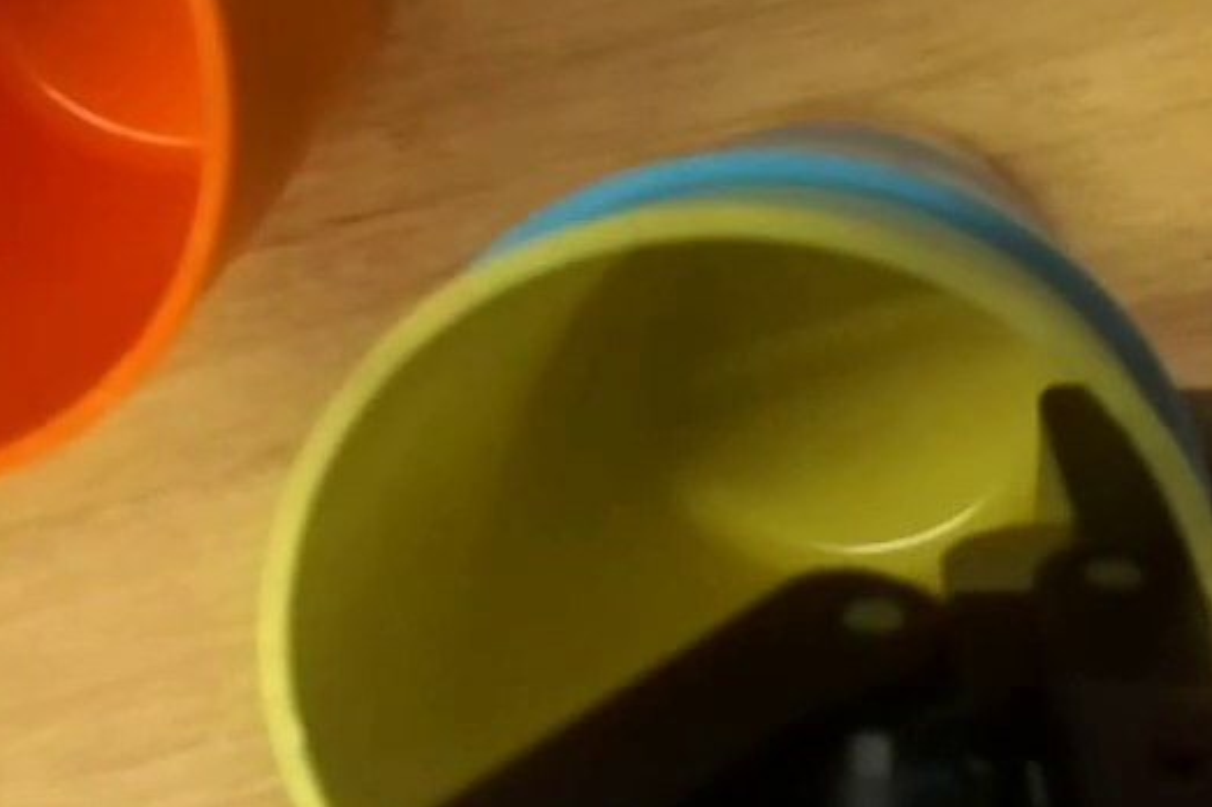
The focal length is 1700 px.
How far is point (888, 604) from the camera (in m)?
0.119
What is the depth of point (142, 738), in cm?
26.1
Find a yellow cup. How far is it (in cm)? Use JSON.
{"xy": [501, 566], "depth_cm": 19.6}
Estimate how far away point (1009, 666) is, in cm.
12.4
